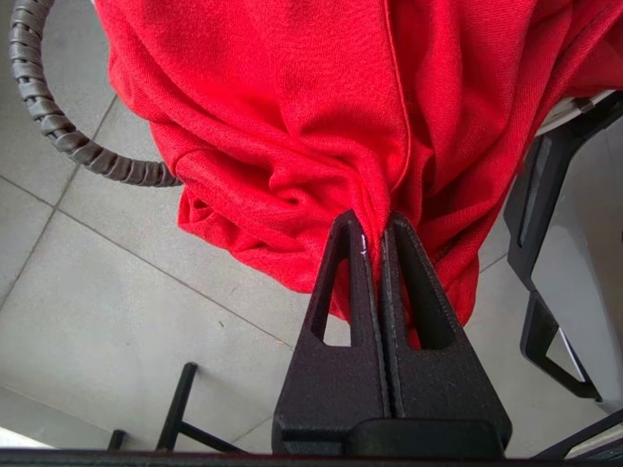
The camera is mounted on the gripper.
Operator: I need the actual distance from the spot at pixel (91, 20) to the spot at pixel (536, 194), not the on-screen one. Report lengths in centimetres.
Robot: 56.1
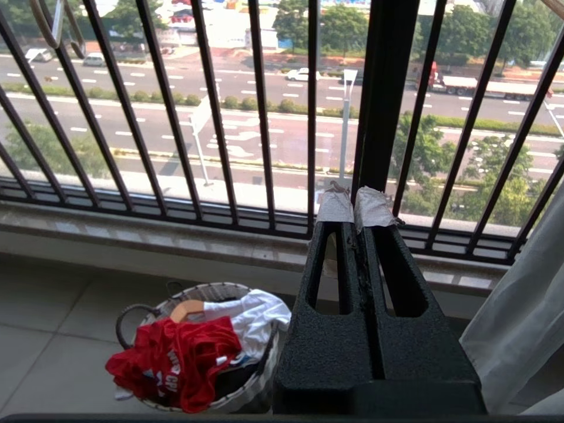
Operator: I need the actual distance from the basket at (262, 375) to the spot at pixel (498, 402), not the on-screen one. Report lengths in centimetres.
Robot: 52.0
